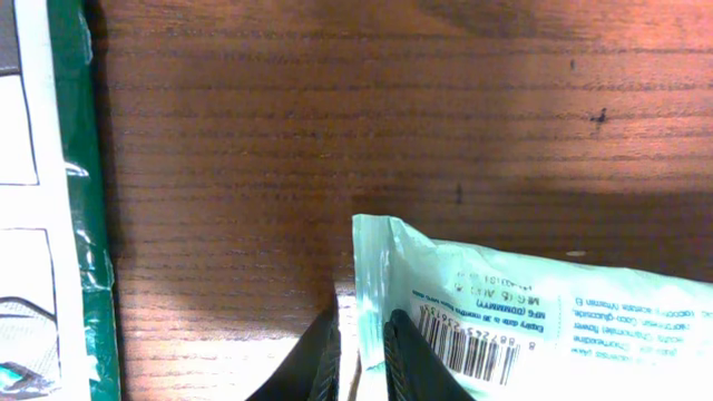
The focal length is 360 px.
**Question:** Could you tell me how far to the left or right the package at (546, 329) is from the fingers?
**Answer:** 4.6 centimetres to the right

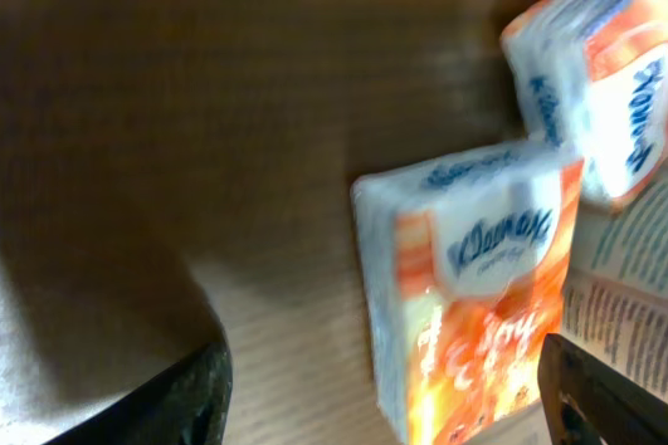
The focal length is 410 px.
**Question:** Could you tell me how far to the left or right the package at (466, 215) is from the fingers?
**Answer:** 1.8 centimetres to the right

